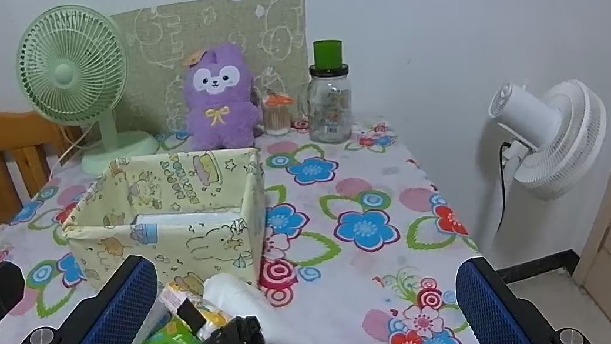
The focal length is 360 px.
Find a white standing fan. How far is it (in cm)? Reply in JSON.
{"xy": [550, 136], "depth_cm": 66.6}
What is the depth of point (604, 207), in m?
0.983
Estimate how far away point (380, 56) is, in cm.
77.6
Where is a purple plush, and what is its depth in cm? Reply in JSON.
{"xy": [221, 101], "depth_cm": 66.0}
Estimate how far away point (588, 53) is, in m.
0.801
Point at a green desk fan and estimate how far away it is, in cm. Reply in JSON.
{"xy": [73, 77], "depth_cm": 50.1}
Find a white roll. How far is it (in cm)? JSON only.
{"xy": [249, 307], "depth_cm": 27.7}
